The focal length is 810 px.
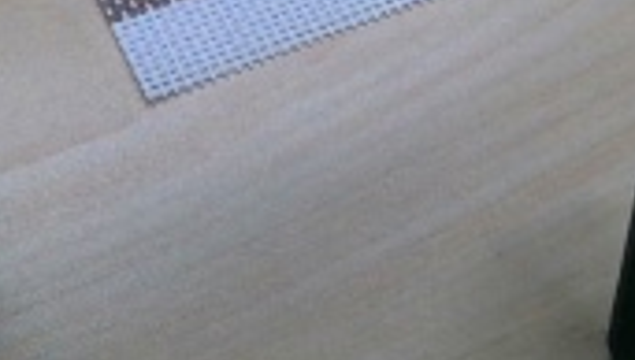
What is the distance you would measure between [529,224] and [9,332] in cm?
6.9

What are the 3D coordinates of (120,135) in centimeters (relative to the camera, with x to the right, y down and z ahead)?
(-2.8, -0.6, 11.0)

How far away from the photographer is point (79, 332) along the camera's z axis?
0.318ft

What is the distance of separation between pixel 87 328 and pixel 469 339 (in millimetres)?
47

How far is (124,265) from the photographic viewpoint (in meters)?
0.102

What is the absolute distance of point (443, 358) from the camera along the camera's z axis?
10.3 cm

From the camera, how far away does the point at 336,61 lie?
120 millimetres

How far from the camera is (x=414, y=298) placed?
0.346ft

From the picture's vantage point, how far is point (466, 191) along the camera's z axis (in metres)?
0.113

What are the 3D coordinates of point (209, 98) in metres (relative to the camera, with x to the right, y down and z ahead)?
(-0.016, -0.012, 0.114)

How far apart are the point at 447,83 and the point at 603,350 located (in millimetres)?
41

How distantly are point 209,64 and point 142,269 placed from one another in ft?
0.106

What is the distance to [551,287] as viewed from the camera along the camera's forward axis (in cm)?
10.9

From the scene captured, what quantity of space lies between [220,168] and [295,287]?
0.019 metres

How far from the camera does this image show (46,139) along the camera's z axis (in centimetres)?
10.8

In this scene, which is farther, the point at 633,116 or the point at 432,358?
the point at 633,116

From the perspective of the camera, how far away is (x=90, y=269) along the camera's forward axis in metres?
0.101

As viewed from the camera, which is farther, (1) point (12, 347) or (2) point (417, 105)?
(2) point (417, 105)

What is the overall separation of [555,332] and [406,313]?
0.061 ft

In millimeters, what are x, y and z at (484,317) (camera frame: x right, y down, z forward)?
(20, 17, 106)

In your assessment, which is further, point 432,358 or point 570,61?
point 570,61
